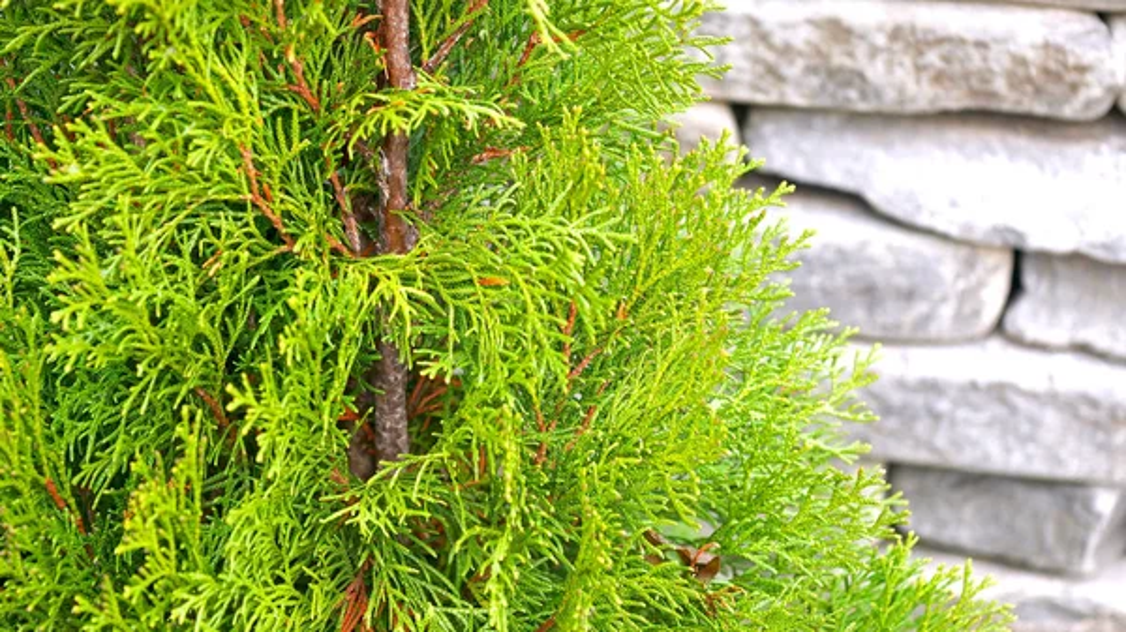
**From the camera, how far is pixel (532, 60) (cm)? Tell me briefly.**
Looks like 87.8 cm.

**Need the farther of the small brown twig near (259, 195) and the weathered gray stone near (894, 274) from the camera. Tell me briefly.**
It would be the weathered gray stone.

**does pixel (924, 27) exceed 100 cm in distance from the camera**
yep

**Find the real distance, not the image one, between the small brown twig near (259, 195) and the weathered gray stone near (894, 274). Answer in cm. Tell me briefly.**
I get 76.4 cm.

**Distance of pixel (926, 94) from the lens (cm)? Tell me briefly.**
Roughly 140.5 cm.

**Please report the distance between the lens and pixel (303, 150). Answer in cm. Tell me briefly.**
The depth is 87.0 cm.

